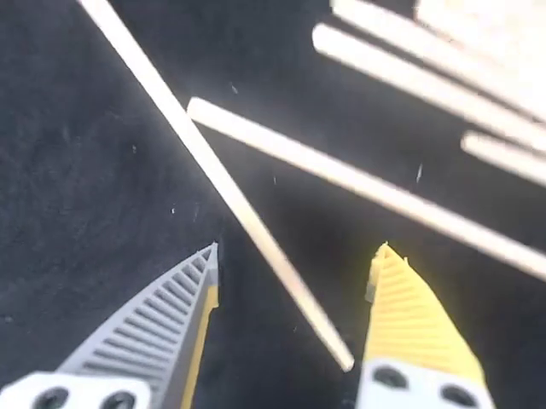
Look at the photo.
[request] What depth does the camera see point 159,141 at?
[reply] Somewhere near 12.1 centimeters.
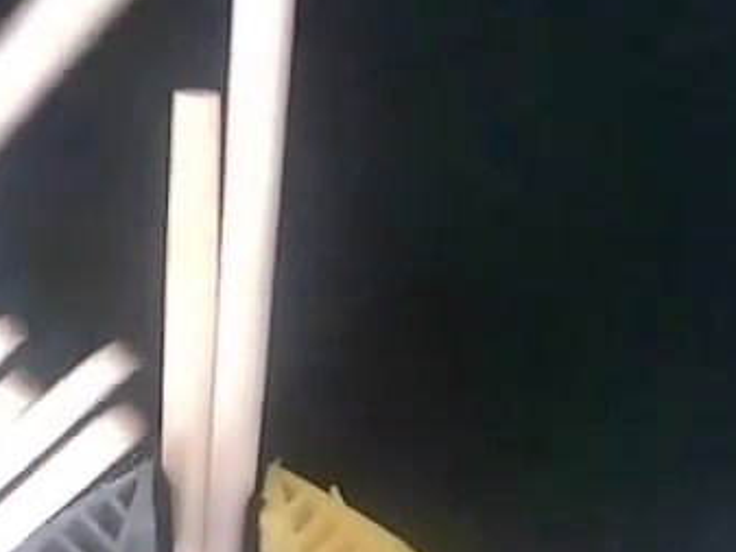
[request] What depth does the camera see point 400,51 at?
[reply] Somewhere near 11.5 centimeters.
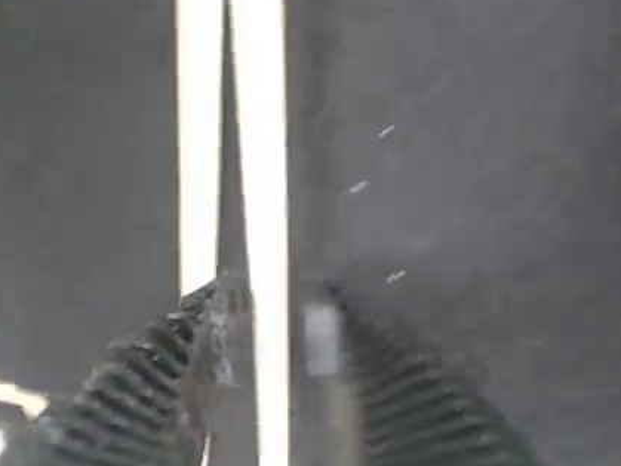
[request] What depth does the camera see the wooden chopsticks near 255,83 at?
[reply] Somewhere near 12.7 centimeters.
